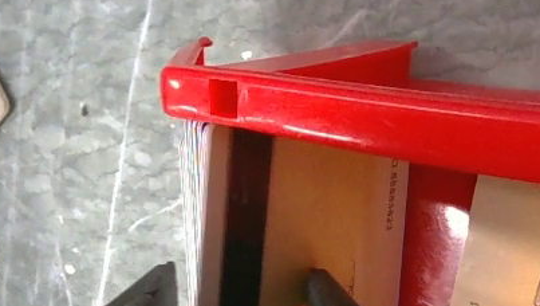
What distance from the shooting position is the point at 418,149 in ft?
0.284

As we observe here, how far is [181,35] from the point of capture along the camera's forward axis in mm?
219

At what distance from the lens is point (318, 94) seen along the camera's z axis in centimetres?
9.5

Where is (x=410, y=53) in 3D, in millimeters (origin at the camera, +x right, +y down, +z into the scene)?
(39, -27, 164)

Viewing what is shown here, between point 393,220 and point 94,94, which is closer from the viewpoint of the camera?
point 393,220

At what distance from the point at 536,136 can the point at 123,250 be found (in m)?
0.227

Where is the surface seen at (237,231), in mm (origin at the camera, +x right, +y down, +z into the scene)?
(-7, 16, 119)

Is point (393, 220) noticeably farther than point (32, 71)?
No

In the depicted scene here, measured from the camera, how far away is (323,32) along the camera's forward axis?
184 millimetres

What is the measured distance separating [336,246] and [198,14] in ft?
0.349

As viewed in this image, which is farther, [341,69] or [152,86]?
[152,86]

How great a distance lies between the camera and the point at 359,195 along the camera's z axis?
0.149m

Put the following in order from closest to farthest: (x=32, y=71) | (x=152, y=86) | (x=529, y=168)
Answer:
(x=529, y=168) → (x=152, y=86) → (x=32, y=71)

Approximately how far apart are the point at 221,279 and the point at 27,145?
0.217 metres

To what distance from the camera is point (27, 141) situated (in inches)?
11.80

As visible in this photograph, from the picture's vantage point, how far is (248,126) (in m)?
0.104

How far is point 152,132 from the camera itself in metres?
0.241

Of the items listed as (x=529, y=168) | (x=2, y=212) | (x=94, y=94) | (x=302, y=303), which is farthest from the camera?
(x=2, y=212)

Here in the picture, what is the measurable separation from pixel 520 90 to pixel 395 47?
1.34 inches

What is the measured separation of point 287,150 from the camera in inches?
4.91

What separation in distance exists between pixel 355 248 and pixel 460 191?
1.29 inches

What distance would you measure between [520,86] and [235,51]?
95 millimetres

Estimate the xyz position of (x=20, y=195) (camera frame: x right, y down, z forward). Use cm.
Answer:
(-13.8, 2.3, 31.8)
